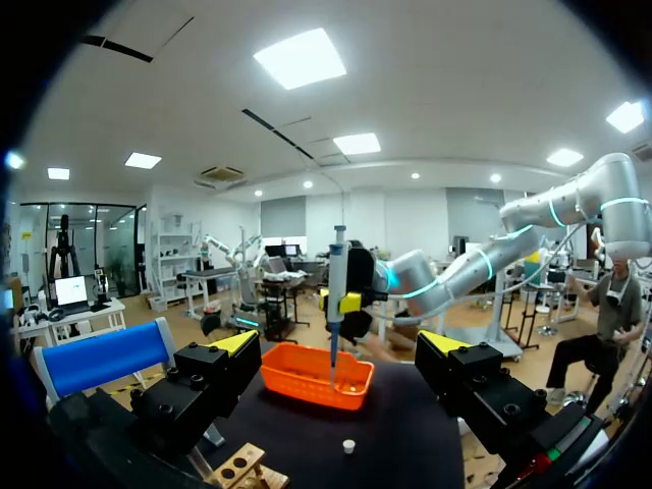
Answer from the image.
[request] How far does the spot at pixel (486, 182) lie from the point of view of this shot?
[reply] Maybe 3941 mm.
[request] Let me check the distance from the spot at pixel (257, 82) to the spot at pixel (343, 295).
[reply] 2054 mm or so.
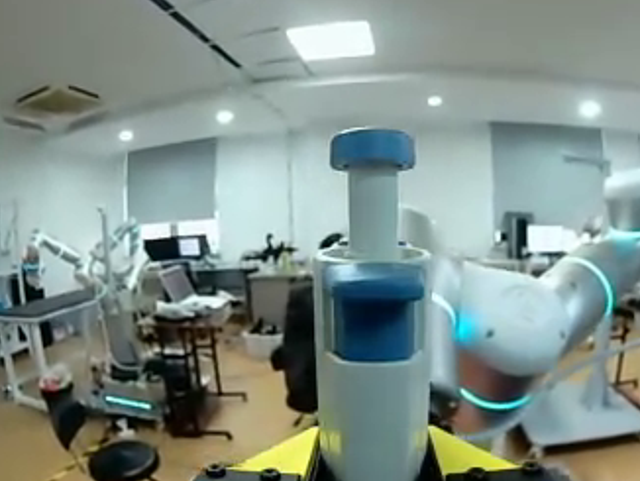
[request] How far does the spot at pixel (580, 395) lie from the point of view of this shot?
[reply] Maybe 2146 mm.
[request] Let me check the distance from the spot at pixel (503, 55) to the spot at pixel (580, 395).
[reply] 2738 mm or so.
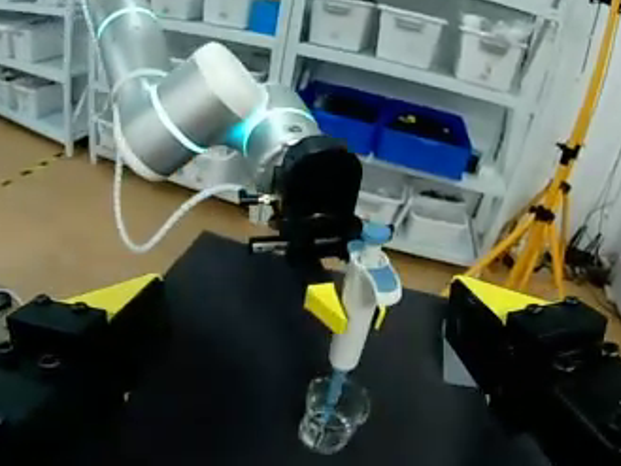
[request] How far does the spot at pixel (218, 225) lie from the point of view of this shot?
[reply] Maybe 2017 mm.
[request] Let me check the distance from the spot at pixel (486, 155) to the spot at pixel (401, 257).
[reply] 762 mm or so.
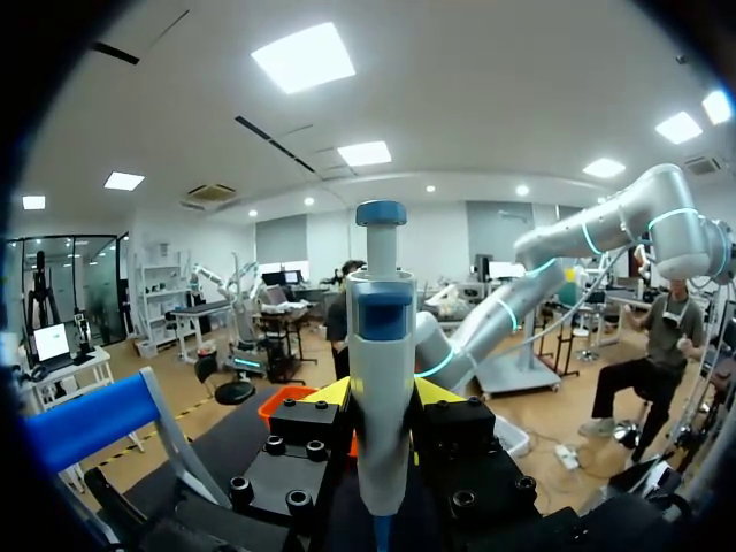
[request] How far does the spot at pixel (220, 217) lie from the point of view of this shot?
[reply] Maybe 4400 mm.
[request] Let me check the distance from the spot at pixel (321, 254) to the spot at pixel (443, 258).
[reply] 2792 mm or so.
